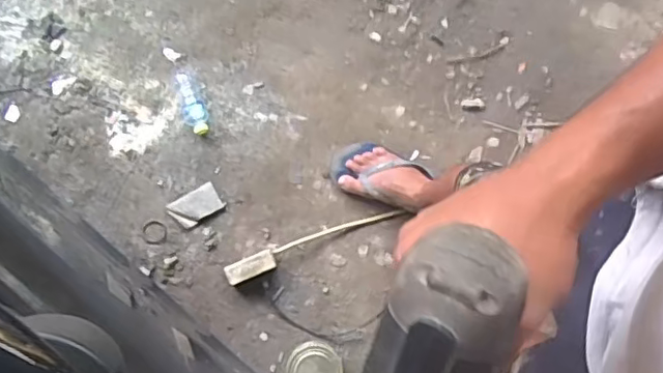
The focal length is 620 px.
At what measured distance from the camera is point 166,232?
1.33 meters

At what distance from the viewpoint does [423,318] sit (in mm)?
268

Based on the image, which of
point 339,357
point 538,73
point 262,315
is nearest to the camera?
point 339,357

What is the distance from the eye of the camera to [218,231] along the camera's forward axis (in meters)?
1.32

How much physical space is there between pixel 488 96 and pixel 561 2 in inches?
12.07

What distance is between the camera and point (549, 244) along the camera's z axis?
1.100 ft

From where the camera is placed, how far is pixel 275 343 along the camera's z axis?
127.6cm

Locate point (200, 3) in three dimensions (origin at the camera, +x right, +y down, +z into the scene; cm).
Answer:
(-30.8, -43.0, 145.5)

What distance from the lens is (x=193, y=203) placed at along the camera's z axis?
134.2 cm

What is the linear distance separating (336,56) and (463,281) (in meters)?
1.22

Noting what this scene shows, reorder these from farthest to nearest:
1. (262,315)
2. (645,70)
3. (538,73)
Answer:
1. (538,73)
2. (262,315)
3. (645,70)

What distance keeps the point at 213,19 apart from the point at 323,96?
32.0 centimetres

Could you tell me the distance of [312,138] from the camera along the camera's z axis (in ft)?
4.49

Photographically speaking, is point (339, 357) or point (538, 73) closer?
point (339, 357)

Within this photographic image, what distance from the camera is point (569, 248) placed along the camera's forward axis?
33.4cm

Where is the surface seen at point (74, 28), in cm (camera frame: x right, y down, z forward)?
(-59.3, -36.4, 142.5)

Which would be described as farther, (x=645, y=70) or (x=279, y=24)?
(x=279, y=24)

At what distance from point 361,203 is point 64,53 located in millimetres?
756

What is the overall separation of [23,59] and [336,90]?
710 mm

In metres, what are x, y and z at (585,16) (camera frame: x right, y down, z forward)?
(0.596, -0.400, 1.450)

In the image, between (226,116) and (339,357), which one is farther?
(226,116)

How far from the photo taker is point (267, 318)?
1278 millimetres

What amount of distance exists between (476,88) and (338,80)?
1.030ft
